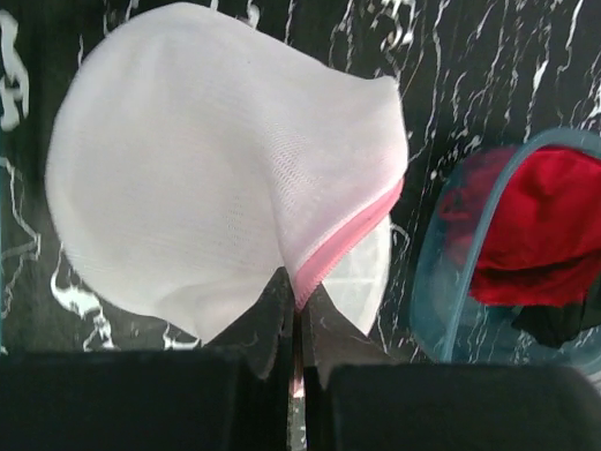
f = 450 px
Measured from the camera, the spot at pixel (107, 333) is 28.2 centimetres away.
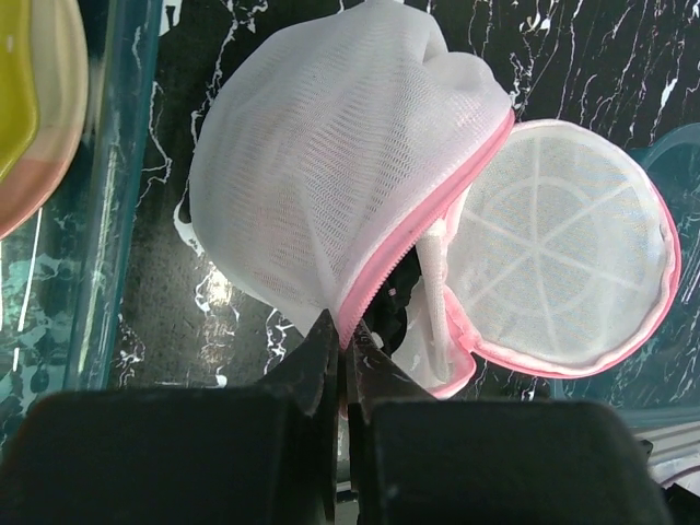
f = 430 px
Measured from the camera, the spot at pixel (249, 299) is 26.9 centimetres away.
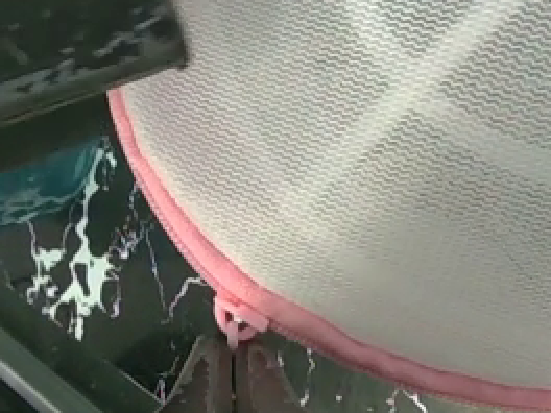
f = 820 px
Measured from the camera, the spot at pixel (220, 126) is 13.0 centimetres away.
